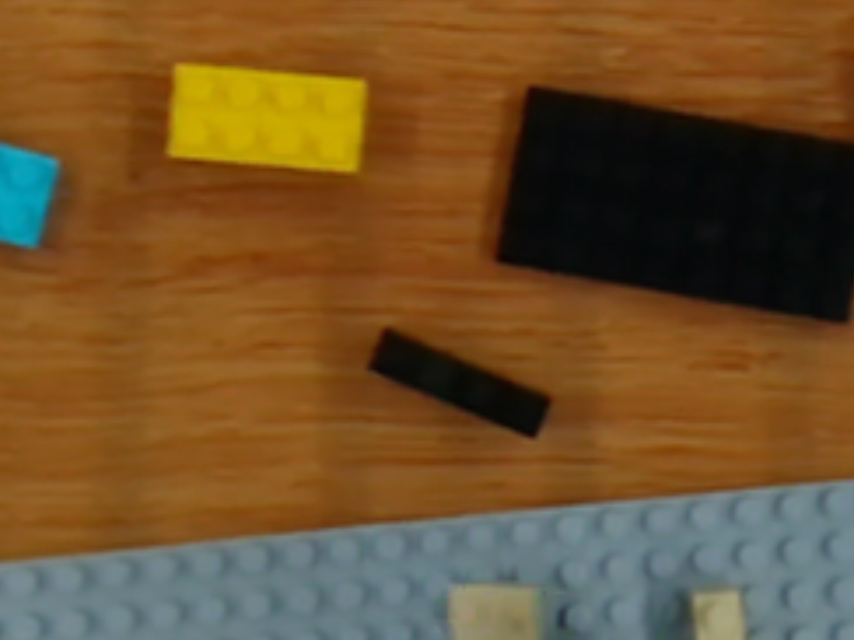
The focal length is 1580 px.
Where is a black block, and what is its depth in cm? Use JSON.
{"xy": [670, 201], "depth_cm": 27.8}
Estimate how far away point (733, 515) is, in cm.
28.2
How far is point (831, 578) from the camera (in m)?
0.283
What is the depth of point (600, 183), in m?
0.278
